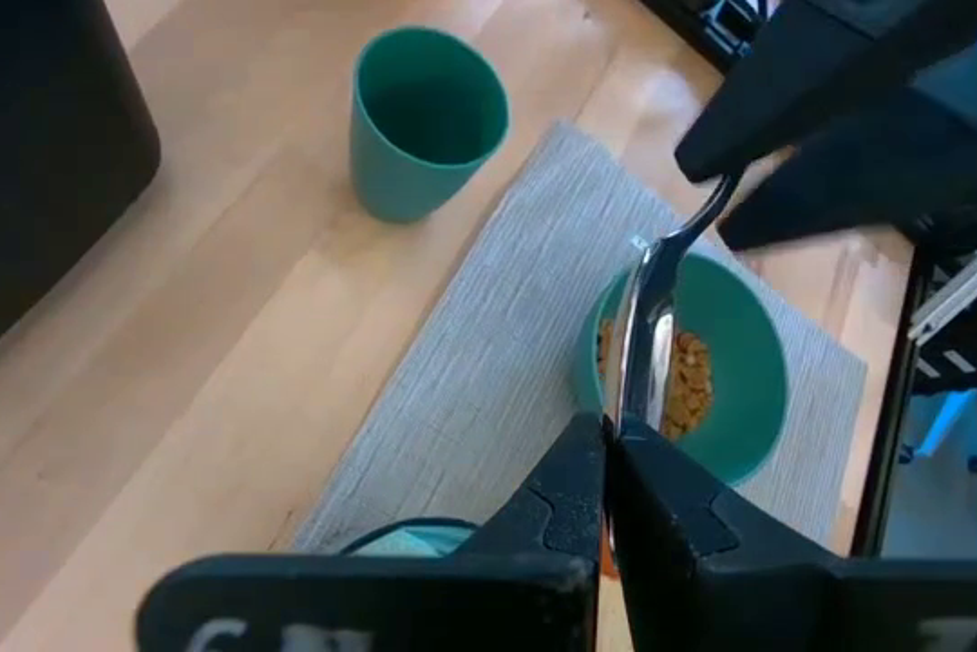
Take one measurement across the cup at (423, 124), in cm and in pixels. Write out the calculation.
Actual size ≈ 8.0 cm
Edges: (351, 124), (507, 124)
Apparent size = 507 - 351 = 156 px
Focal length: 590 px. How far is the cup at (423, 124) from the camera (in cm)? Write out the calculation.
Distance = focal length × actual size / apparent size = 590 × 8.0 / 156 = 30.3 cm
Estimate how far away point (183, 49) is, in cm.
34.3
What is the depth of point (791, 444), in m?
0.475
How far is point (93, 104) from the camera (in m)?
0.224
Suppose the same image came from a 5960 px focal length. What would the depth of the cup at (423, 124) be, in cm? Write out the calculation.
Distance = focal length × actual size / apparent size = 5960 × 8.0 / 156 = 305.6 cm
